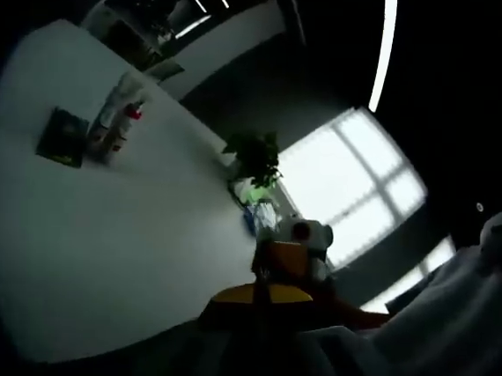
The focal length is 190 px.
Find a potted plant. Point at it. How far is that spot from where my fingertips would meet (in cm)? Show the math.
Where the fingertips would meet: pixel (258, 271), depth ≈ 12.4 cm
Potted plant: pixel (255, 165), depth ≈ 110.3 cm
Forward = object depth - fingertip depth = 110.3 - 12.4 = 97.9 cm
Right of the fingertips ≈ -3.6 cm
Down from the fingertips ≈ -24.7 cm
Distance = √(forward² + right² + down²) = √(97.9² + (-3.6)² + (-24.7)²) = 101.0 cm
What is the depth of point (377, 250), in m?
2.06
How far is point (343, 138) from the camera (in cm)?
242.8
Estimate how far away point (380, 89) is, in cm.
155.8
